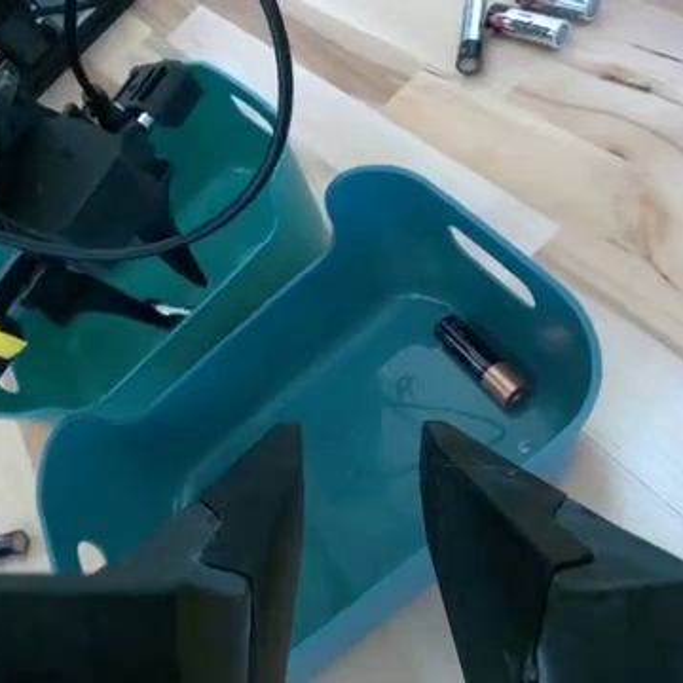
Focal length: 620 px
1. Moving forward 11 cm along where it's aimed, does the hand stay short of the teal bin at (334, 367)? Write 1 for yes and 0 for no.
1
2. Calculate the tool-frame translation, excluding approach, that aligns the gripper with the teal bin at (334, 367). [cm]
right by 0.9 and down by 6.1
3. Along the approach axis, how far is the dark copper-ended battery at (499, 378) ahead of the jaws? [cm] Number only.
13.8
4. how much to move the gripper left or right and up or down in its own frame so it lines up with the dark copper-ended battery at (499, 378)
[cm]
right by 7.4 and down by 4.6
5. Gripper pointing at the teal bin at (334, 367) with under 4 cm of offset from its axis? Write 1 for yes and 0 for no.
0
